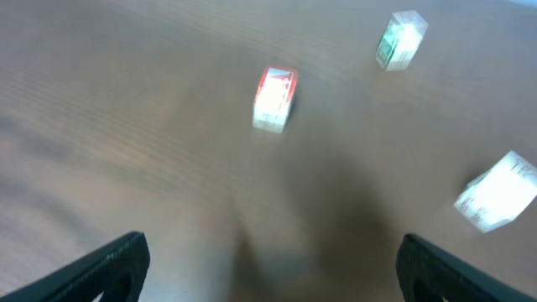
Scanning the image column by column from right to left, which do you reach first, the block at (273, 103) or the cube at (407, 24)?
the cube
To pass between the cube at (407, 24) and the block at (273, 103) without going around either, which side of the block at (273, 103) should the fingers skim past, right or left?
right
